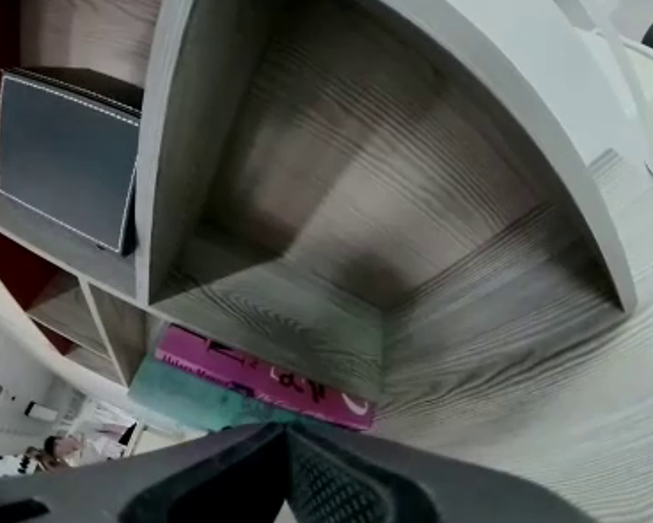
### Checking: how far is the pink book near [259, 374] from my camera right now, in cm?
22.7 cm.

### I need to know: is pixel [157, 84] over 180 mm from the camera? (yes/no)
No.

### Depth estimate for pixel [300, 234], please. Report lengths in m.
0.284 m.

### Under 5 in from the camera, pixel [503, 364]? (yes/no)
No.

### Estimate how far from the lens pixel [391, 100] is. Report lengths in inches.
7.4 in.

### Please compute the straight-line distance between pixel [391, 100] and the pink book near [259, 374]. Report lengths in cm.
25.2 cm.

